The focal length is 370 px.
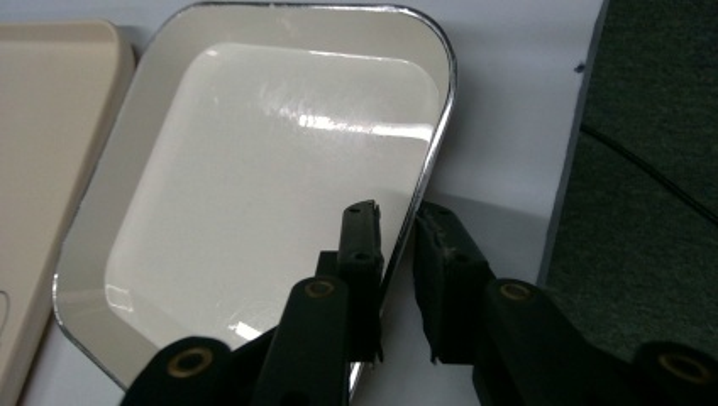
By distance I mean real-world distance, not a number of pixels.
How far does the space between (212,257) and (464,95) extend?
0.379ft

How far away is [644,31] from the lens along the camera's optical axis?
66.4cm

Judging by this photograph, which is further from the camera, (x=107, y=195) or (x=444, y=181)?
(x=107, y=195)

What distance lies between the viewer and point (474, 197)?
0.374 feet

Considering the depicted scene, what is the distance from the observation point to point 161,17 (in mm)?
206

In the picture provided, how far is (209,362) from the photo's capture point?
2.07 inches

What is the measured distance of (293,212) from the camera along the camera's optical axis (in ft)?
0.456

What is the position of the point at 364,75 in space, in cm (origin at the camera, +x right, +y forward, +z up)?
(0.2, 13.7, 4.8)

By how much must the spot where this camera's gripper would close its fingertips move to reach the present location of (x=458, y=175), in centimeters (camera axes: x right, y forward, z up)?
(2.3, 0.5, 1.5)

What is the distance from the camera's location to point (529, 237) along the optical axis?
0.106m

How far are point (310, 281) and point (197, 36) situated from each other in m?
0.153

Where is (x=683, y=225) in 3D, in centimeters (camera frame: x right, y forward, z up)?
(52.9, 59.5, -3.8)

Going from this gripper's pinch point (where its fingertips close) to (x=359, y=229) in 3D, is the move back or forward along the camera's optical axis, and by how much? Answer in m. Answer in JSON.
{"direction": "back", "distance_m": 0.029}

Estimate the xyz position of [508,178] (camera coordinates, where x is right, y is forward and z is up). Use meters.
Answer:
(0.045, 0.111, 0.007)

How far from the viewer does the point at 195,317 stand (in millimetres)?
148

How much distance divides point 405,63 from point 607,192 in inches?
26.39

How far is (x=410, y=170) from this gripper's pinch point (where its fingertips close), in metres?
0.022

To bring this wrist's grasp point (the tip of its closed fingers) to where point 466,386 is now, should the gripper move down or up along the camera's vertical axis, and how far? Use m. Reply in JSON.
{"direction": "down", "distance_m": 0.045}

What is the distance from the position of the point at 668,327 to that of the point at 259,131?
2.355 feet

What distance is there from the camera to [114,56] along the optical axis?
0.686ft

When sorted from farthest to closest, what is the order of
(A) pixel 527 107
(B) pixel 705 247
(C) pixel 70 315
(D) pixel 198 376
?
(B) pixel 705 247, (C) pixel 70 315, (A) pixel 527 107, (D) pixel 198 376

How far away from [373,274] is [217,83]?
0.461 feet

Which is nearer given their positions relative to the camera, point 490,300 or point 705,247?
point 490,300

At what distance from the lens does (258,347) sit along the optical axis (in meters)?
0.062

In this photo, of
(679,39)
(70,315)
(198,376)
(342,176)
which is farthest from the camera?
(679,39)

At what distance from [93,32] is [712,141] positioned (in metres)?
0.824

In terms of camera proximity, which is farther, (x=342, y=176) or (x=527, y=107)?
(x=342, y=176)
